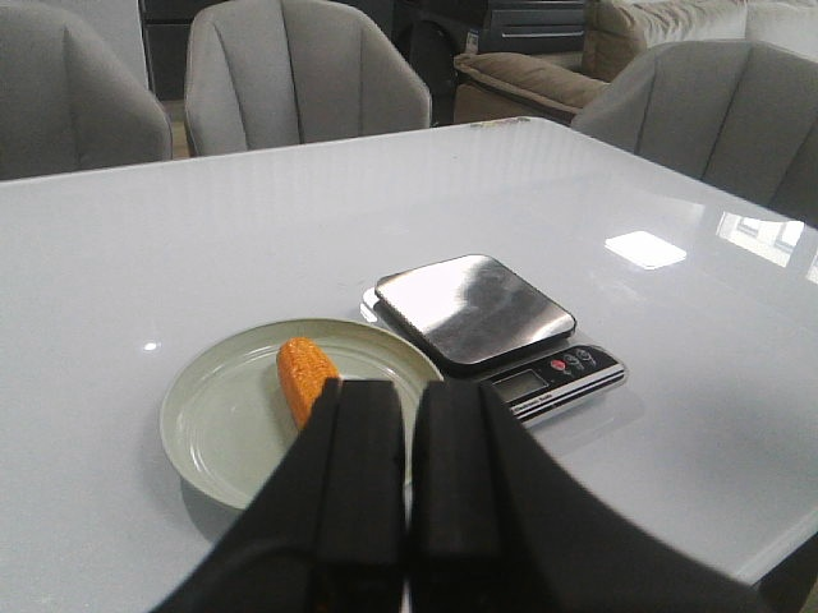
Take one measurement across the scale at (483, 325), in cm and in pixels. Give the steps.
Actual size: about 19.7 cm
Opposite edges: (407, 270), (586, 400)
Size in the image = sqrt((586 - 407)^2 + (400 - 270)^2) = 221 px
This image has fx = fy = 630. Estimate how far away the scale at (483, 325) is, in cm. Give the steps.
Distance = focal length * actual size / size in the image = 630 * 19.7 / 221 = 56.2 cm
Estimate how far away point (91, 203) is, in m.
0.75
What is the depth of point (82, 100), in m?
1.01
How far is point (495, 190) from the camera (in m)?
0.88
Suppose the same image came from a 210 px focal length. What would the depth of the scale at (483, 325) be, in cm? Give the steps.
Distance = focal length * actual size / size in the image = 210 * 19.7 / 221 = 18.7 cm
